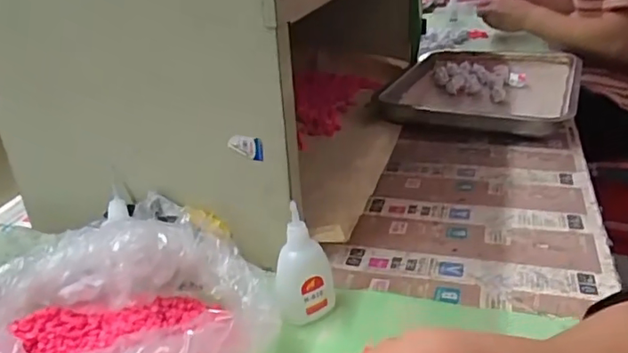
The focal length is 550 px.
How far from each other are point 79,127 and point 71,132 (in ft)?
0.04

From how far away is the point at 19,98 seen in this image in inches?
19.39

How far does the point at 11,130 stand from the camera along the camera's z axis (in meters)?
0.52

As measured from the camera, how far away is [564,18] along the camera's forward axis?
3.077 feet

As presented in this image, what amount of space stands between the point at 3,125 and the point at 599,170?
0.93 metres

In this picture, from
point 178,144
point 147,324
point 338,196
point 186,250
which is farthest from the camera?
point 338,196

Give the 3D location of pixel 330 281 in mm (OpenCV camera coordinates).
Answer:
(13, 81, 425)

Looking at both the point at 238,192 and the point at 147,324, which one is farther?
the point at 238,192

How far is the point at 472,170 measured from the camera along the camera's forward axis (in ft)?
2.05

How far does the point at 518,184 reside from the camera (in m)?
0.59

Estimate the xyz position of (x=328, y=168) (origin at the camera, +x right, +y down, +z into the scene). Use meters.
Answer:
(0.017, -0.009, 0.628)

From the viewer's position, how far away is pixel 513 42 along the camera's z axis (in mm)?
1018

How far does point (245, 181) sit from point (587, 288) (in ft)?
0.96

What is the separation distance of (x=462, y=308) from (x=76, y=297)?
11.74 inches

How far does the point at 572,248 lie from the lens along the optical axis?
18.98 inches

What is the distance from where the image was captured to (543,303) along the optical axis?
42.2cm

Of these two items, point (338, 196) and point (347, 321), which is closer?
point (347, 321)

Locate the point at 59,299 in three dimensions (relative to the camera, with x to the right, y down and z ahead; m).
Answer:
(-0.196, 0.094, 0.427)

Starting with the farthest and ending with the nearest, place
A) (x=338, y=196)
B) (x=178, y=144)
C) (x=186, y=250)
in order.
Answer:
(x=338, y=196), (x=178, y=144), (x=186, y=250)

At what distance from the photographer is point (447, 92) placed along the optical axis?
827 mm

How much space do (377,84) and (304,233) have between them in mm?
541

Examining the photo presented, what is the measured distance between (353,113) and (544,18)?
424 mm

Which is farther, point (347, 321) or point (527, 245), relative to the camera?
point (527, 245)
